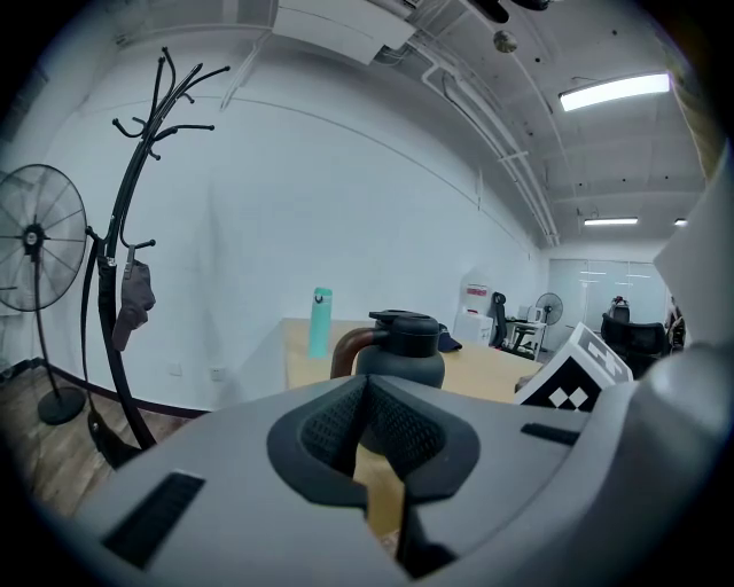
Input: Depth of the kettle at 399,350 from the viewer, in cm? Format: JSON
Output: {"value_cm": 23}
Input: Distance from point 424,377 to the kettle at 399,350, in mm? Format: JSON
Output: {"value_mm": 53}
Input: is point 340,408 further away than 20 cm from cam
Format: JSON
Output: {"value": false}
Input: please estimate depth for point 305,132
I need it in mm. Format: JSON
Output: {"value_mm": 948}
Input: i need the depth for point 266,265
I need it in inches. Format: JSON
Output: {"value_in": 38}
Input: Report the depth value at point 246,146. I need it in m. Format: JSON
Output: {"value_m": 0.78}
